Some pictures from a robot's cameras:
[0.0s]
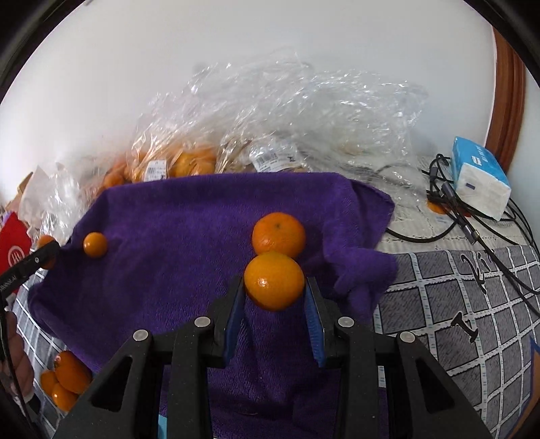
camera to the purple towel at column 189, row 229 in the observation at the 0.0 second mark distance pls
It's roughly 201 mm from the lens.
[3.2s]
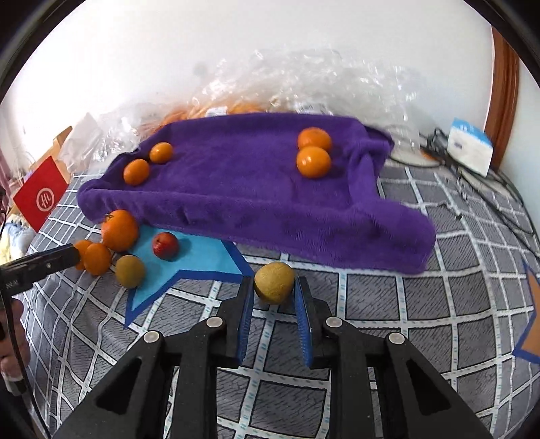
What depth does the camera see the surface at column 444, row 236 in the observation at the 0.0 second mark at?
161 mm, roughly.
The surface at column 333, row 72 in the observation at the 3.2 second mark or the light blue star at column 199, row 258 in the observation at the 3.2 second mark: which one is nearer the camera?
the light blue star at column 199, row 258 in the observation at the 3.2 second mark
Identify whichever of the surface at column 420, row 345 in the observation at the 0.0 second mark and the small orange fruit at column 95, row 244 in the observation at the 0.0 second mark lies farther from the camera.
The farther one is the small orange fruit at column 95, row 244 in the observation at the 0.0 second mark.
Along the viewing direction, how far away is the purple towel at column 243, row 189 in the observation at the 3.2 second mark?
I'd estimate 202 mm.
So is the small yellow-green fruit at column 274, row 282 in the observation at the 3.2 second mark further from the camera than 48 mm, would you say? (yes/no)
Yes
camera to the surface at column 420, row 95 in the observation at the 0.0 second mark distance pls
Roughly 174 mm from the viewpoint.
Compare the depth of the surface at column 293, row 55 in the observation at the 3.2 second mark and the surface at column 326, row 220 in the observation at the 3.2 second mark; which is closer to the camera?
The surface at column 326, row 220 in the observation at the 3.2 second mark, by the look of it.
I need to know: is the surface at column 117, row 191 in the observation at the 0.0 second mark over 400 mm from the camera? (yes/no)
No
